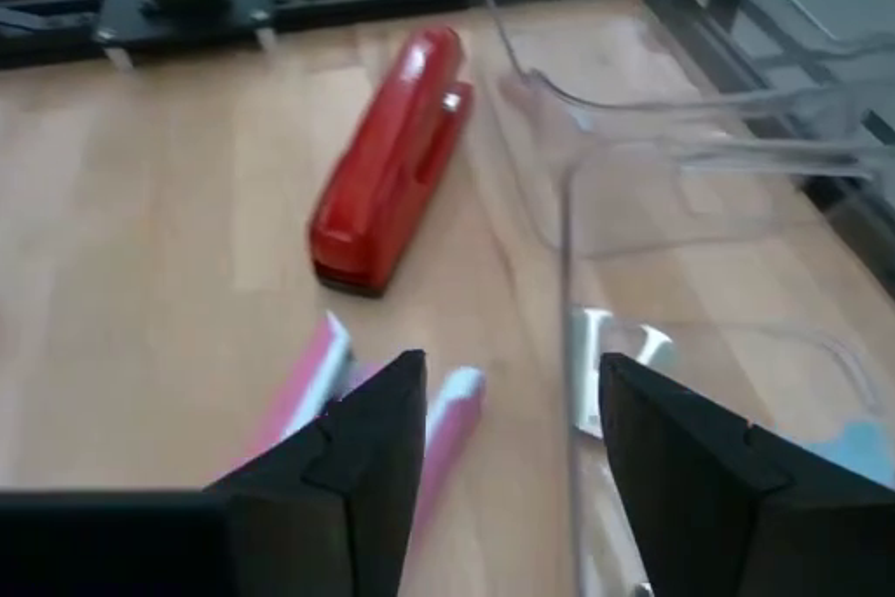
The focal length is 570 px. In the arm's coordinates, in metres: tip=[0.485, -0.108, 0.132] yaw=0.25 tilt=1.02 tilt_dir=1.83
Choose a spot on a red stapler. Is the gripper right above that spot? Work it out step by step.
Red stapler: at (391, 163)
Going straight down, the gripper lands at: (499, 551)
Offset right in the image ≈ -0.049 m
Offset up in the image ≈ 0.168 m
Image right, in the arm's axes = (cos(yaw), sin(yaw)) = (cos(0.25), sin(0.25)) = (0.969, 0.247)
Image up, in the arm's axes = (-sin(yaw), cos(yaw)) = (-0.247, 0.969)
Move = offset right × image right + offset up × image up = -0.049 × (0.969, 0.247) + 0.168 × (-0.247, 0.969) = (-0.089, 0.151) m
Target = tip + move = (0.485, -0.108) + (-0.089, 0.151) = (0.396, 0.043) m
Distance to move = √((-0.089)² + 0.151²) = 0.175 m
Lined up (within 0.02 m)? 0.175 ≥ 0.02, so no
